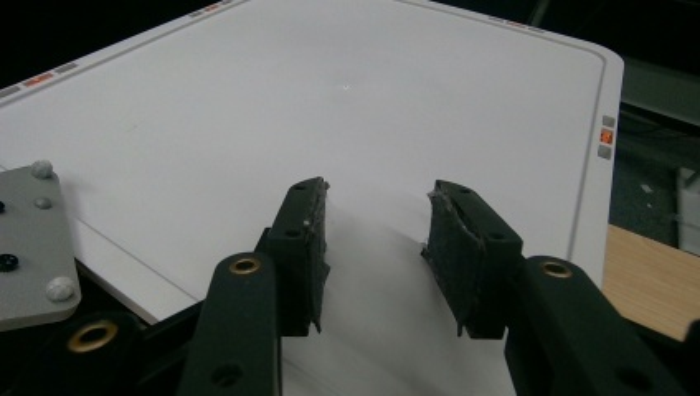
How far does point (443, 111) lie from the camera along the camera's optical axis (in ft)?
0.578

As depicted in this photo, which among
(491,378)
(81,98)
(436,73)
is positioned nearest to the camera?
(491,378)

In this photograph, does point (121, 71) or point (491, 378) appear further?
point (121, 71)

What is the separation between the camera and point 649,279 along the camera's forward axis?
1.011ft

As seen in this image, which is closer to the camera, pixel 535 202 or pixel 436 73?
pixel 535 202

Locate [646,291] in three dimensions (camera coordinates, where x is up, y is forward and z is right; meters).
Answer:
(-0.078, 0.300, 0.252)

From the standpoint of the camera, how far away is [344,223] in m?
0.126

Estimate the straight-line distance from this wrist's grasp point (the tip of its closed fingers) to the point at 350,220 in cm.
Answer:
1.8

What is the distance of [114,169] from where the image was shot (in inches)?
5.26

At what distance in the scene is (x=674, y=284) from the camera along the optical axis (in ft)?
1.004

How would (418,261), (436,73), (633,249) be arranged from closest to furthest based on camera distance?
(418,261) < (436,73) < (633,249)

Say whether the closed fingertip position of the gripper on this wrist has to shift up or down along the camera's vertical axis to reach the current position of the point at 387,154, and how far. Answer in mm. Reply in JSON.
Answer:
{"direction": "up", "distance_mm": 27}

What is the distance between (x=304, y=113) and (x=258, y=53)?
0.061 m

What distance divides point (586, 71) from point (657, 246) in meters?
0.227

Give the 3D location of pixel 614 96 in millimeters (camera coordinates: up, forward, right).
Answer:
(55, 190, 143)

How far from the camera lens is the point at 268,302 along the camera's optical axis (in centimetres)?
5.7

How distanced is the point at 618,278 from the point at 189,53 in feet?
1.216

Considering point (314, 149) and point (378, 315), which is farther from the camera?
point (314, 149)

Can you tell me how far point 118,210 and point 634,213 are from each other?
60.35 inches

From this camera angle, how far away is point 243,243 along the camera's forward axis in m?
0.108

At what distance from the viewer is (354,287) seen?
0.361ft

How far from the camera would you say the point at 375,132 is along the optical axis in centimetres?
16.2

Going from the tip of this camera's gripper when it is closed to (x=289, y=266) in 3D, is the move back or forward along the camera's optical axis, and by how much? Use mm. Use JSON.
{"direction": "back", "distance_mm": 42}

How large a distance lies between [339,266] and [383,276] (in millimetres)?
14

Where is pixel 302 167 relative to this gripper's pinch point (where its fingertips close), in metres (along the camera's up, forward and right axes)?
(0.021, 0.031, -0.027)

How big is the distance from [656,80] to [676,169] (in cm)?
39.6

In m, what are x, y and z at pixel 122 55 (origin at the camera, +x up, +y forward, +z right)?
(0.077, 0.190, -0.120)
